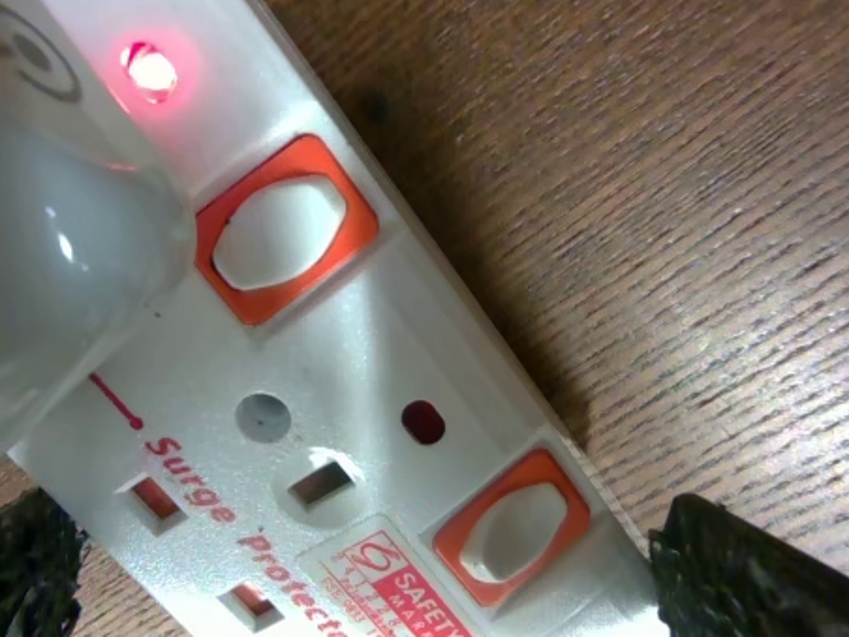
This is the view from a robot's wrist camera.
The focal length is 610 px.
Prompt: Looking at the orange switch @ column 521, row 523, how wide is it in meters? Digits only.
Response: 0.022

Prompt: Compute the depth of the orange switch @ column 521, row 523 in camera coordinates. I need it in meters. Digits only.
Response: 0.087

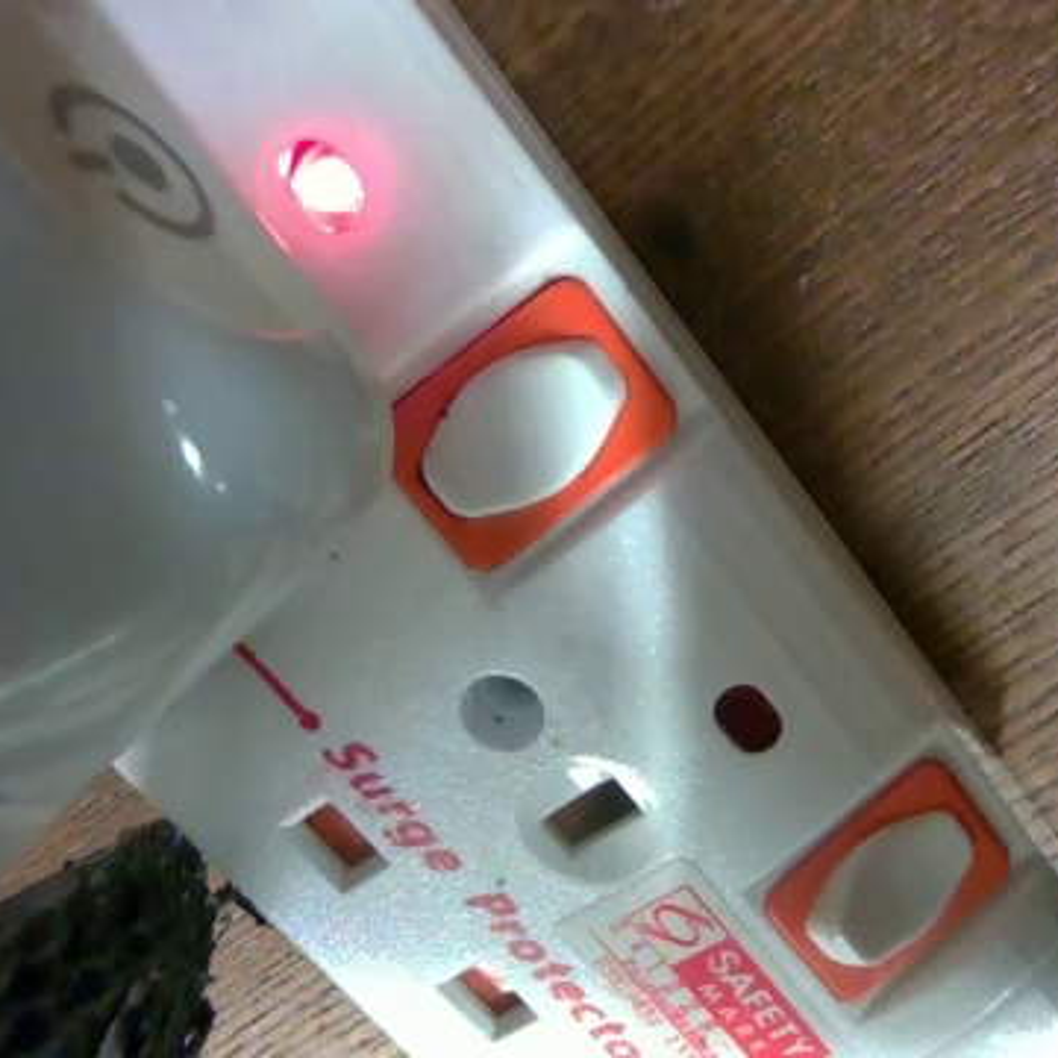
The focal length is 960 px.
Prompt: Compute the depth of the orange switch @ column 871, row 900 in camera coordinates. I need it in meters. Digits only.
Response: 0.088

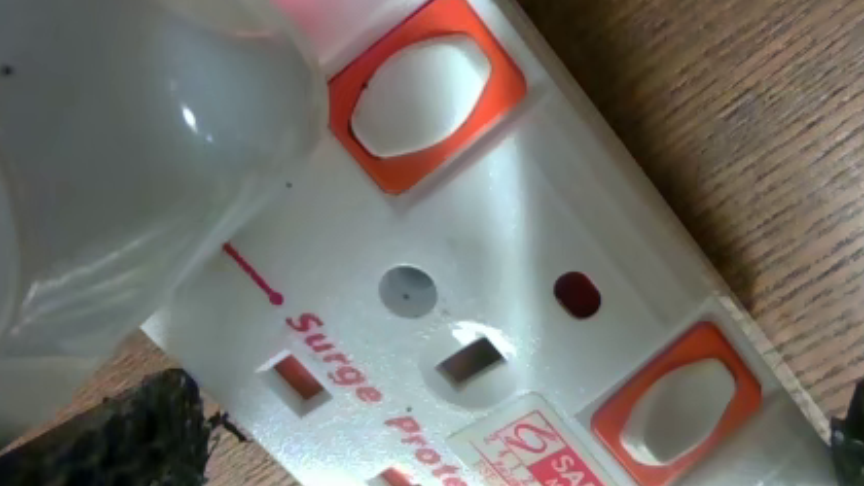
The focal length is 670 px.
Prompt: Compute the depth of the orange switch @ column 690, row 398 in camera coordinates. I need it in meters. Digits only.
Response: 0.090

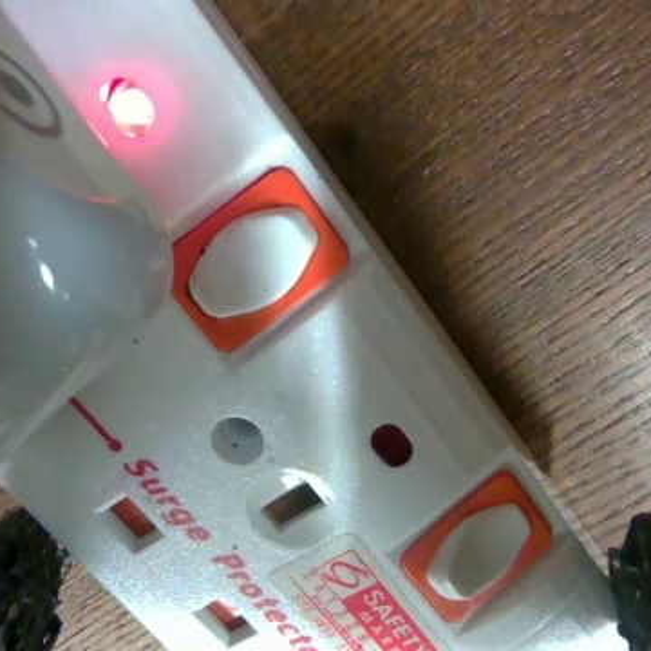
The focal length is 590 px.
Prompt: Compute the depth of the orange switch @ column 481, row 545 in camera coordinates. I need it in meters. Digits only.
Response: 0.087

